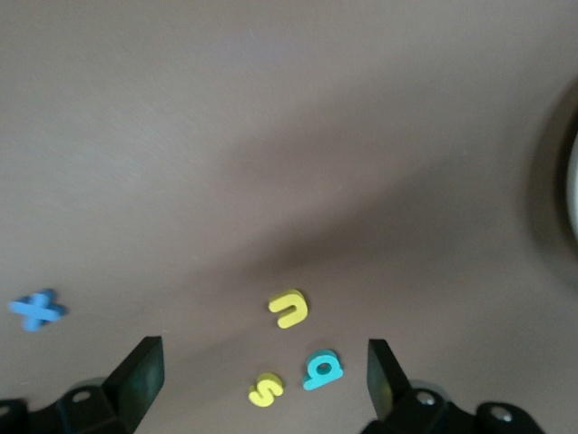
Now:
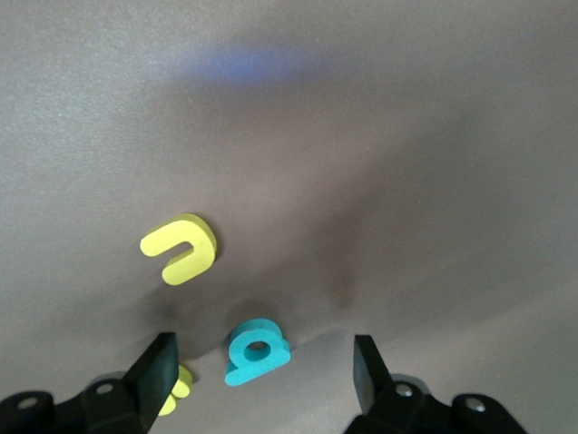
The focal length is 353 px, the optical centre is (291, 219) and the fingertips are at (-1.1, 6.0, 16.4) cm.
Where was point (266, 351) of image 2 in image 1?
[329, 368]
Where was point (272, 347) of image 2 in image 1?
[332, 366]
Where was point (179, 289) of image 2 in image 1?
[283, 330]
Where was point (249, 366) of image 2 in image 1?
[319, 377]
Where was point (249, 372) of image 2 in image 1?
[319, 381]
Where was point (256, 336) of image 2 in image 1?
[324, 359]
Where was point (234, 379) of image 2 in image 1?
[309, 386]
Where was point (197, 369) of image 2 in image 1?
[287, 378]
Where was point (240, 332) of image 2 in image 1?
[315, 357]
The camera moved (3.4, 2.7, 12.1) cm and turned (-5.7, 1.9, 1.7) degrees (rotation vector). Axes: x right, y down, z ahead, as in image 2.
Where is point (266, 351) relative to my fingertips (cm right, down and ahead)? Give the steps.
Match in image 1: (329, 368)
Lens distortion: small
Corrected for the turn = (329, 368) rotated by (5.7, -1.9, -1.7) degrees = (320, 327)
Disparity in x = 320 - 266 = 54 px
Pixels from centre = 320 - 291 = 29 px
Depth = (focal length · move right - pixels from centre · move ahead) / disparity = (353 · 3.4 - 29 · 12.1) / 54 = (1200.2 - 350.9) / 54 = 849.3 / 54 = 15.7 cm
Right of the camera = (x - centre x) · depth / focal length = (266 - 291) · 15.7 / 353 = -1.1 cm
Down from the camera = (y - centre y) · depth / focal length = (351 - 219) · 15.7 / 353 = 5.9 cm
From the fingertips = (right, down, depth) - fingertips = (-1.1, 5.9, 15.7) - (-1.1, 6.0, 16.4) = (0.0, -0.1, -0.7) cm
Between the fingers? yes
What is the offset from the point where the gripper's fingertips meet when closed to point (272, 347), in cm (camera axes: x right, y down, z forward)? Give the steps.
Match in image 1: (332, 366)
Lens distortion: small
Corrected for the turn = (332, 366) rotated by (5.7, -1.9, -1.7) degrees = (323, 325)
Disparity in x = 323 - 272 = 51 px
Pixels from centre = 323 - 291 = 32 px
Depth = (focal length · move right - pixels from centre · move ahead) / disparity = (353 · 3.4 - 32 · 12.1) / 51 = (1200.2 - 387.2) / 51 = 813 / 51 = 15.9 cm
Right of the camera = (x - centre x) · depth / focal length = (272 - 291) · 15.9 / 353 = -0.9 cm
Down from the camera = (y - centre y) · depth / focal length = (347 - 219) · 15.9 / 353 = 5.8 cm
From the fingertips = (right, down, depth) - fingertips = (-0.9, 5.8, 15.9) - (-1.1, 6.0, 16.4) = (0.2, -0.2, -0.5) cm
Between the fingers? yes
